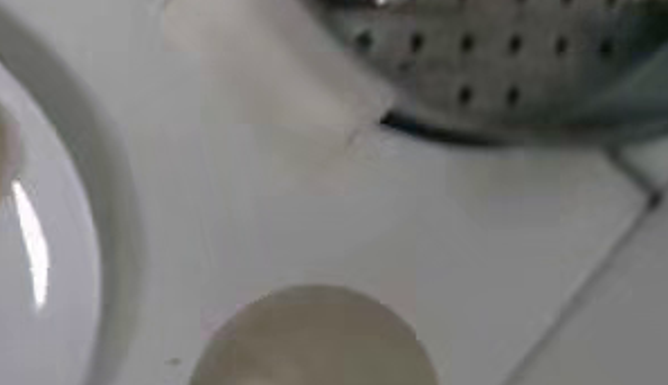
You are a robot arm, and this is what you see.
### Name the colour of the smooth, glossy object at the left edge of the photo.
white

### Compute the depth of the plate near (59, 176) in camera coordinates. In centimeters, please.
39.9

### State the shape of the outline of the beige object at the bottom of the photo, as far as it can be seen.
rounded, like part of a circle

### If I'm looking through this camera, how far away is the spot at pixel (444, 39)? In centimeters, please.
33.9

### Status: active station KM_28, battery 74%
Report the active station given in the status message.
KM_28

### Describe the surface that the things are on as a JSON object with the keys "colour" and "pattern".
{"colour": "pale grey", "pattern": "mostly plain, with dark lines at the right"}

